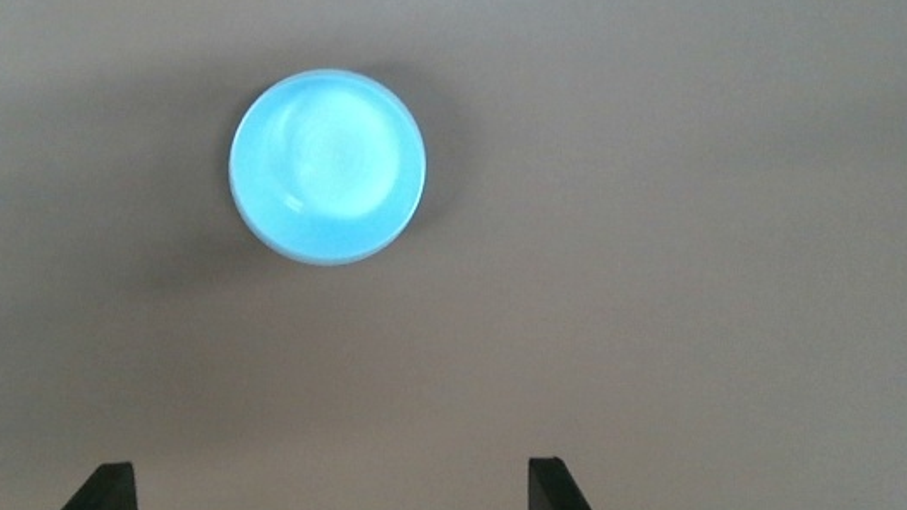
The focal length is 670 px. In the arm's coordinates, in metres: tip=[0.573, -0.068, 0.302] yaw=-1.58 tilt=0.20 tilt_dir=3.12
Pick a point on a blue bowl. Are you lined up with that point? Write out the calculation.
Blue bowl: at (327, 163)
Where the gripper would land: (357, 176)
Offset right in the picture ≈ -0.020 m
Offset up in the picture ≈ 0.009 m
Picture right, in the arm's axes = (cos(yaw), sin(yaw)) = (cos(-1.58), sin(-1.58)) = (-0.009, -1.000)
Picture up, in the arm's axes = (-sin(yaw), cos(yaw)) = (1.000, -0.009)
Move = offset right · picture right + offset up · picture up = -0.020 · (-0.009, -1.000) + 0.009 · (1.000, -0.009) = (0.009, 0.020) m
Target = tip + move = (0.573, -0.068) + (0.009, 0.020) = (0.582, -0.048) m
Length of the move = √(0.009² + 0.020²) = 0.022 m
Lined up (within 0.02 m)? 0.022 ≥ 0.02, so no
